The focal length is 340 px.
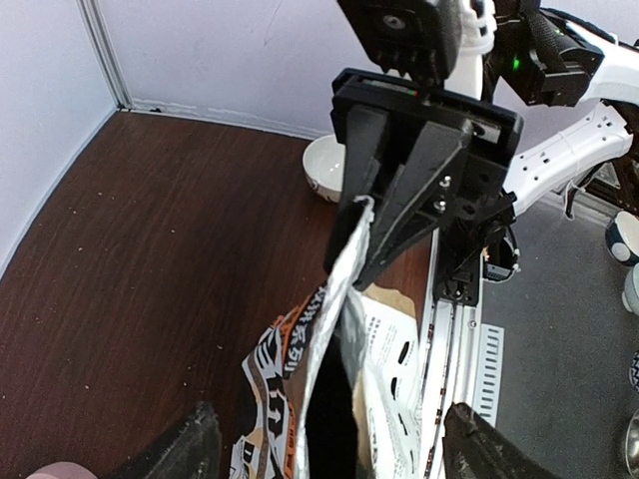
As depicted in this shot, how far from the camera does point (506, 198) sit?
35.5cm

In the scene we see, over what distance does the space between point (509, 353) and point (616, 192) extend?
0.59 meters

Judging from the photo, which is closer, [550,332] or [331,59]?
[550,332]

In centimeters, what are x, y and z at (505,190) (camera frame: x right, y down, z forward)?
(21.2, -7.2, 36.0)

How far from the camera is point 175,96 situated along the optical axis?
63.3cm

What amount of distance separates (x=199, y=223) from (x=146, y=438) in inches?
12.54

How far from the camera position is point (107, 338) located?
388 millimetres

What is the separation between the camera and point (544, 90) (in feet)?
0.58

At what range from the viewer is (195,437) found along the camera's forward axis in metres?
0.08

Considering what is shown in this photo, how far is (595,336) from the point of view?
1.419 ft

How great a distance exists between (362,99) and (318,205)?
14.36 inches

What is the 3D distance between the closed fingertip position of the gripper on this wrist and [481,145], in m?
0.14

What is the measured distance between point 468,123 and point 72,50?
739 mm

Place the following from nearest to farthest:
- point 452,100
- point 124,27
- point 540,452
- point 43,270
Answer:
1. point 452,100
2. point 540,452
3. point 43,270
4. point 124,27

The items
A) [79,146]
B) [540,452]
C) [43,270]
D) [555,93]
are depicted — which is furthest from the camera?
[79,146]

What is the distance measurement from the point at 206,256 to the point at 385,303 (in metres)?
0.32

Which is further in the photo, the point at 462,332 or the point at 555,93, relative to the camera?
the point at 462,332

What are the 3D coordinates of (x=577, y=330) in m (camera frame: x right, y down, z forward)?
(0.408, 0.133, 0.437)

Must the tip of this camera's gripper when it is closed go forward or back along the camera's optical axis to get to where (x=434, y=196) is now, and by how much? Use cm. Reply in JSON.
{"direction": "forward", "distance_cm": 6.5}

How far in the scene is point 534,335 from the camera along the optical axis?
0.43 meters

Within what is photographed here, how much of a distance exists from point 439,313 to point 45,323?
0.59m

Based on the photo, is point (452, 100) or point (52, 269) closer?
point (452, 100)

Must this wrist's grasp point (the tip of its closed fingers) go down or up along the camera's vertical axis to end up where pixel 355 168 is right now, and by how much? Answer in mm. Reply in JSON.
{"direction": "up", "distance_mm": 90}

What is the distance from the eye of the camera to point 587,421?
36.4 cm

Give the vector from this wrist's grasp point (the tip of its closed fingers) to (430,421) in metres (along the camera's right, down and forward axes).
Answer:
(0.128, 0.163, 0.280)

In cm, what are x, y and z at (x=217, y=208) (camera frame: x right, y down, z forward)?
(-17.4, -6.5, 50.3)

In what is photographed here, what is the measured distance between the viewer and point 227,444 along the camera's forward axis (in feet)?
1.12
